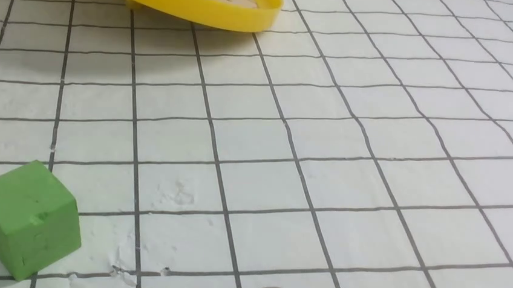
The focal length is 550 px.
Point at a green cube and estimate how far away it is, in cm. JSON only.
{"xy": [25, 207], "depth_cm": 23.6}
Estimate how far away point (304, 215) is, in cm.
29.6
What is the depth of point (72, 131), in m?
0.332
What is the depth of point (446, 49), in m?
0.444
